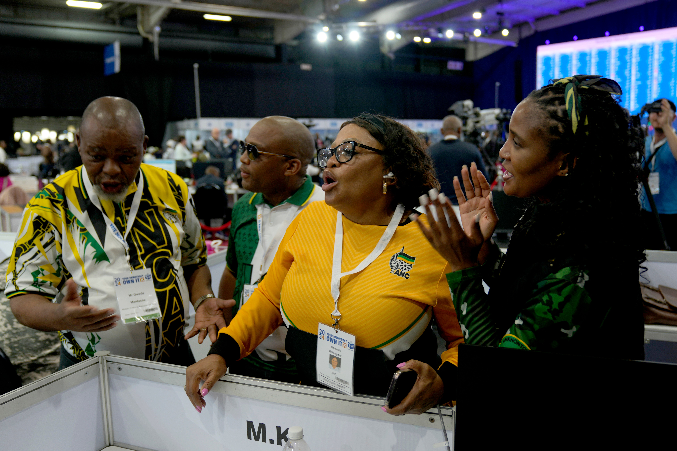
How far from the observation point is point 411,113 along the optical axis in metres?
16.9

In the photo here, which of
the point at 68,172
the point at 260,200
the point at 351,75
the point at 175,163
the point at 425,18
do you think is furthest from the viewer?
the point at 351,75

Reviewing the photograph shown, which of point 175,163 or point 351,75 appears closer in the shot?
point 175,163

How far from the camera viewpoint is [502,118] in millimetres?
5242

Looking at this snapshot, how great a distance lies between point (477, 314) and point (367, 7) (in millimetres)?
12898

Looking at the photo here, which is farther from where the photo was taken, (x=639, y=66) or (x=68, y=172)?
(x=639, y=66)

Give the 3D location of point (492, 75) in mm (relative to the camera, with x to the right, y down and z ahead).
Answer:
(5385, -5244, 16422)

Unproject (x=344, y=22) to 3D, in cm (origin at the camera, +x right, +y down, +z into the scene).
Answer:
(14, -506, 1173)

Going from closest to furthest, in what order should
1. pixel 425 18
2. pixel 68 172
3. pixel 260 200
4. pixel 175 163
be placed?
pixel 68 172 → pixel 260 200 → pixel 175 163 → pixel 425 18

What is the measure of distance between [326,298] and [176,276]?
65 cm

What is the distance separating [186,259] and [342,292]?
798 mm

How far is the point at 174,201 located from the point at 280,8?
1207 cm

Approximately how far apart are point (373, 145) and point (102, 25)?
42.3ft

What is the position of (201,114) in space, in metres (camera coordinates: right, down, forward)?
(-3.92, -3.16, 13.45)

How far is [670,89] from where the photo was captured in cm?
467

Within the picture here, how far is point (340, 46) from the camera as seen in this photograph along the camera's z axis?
50.5 ft

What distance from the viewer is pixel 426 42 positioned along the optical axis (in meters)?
13.9

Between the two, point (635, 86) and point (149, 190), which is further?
point (635, 86)

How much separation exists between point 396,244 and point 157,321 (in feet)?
2.68

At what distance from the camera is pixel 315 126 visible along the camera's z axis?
1174 cm

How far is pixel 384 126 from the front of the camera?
1.29 m

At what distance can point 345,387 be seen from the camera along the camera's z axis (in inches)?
41.1

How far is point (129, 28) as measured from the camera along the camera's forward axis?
11.9 meters
